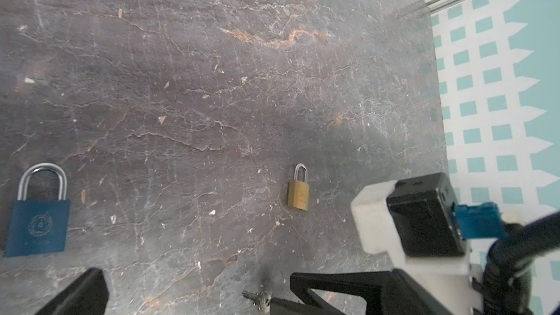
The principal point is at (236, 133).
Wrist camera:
Question: Output the position of the silver shackle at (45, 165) minus the position of the fingertips, along camera axes x forward, y left, z up, in mm.
Answer: [56, 106, 31]

